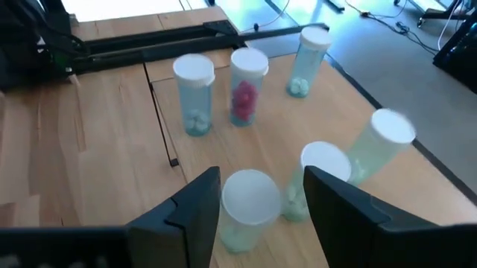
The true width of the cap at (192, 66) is one inch.
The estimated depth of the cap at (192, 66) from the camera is six inches.
